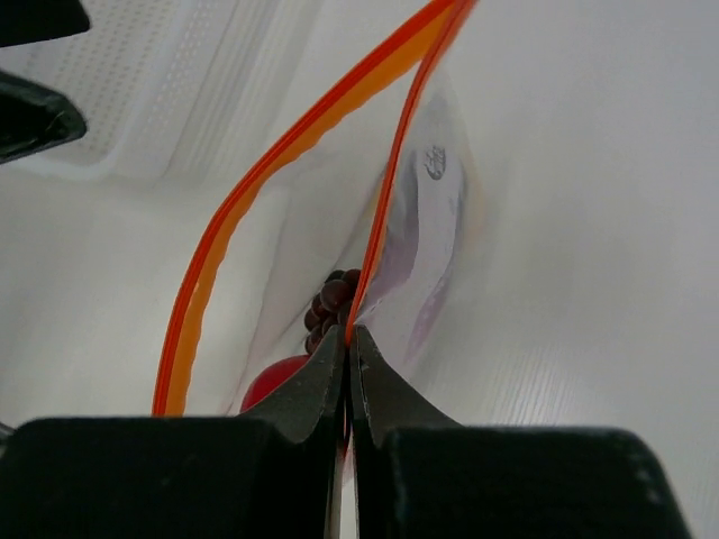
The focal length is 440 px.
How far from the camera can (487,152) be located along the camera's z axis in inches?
15.87

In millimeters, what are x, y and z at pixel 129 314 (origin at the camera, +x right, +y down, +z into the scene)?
(-227, 41, 433)

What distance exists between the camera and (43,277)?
45.6 centimetres

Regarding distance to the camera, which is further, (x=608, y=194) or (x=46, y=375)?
(x=46, y=375)

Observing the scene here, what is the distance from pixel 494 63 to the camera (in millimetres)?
417

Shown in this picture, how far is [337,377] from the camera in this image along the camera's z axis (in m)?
0.098

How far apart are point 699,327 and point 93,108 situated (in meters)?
0.621

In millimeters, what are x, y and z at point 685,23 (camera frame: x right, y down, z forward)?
(296, -227, 395)

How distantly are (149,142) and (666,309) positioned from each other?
461 mm

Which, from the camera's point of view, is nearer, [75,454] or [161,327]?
[75,454]

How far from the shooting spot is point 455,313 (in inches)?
15.08

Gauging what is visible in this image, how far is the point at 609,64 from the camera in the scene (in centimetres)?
39.9

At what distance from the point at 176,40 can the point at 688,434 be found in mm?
515

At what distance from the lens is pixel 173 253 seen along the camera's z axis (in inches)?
17.20

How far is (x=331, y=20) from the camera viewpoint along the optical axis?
45.4cm

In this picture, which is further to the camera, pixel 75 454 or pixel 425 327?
pixel 425 327

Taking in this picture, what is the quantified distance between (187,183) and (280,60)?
0.161 meters
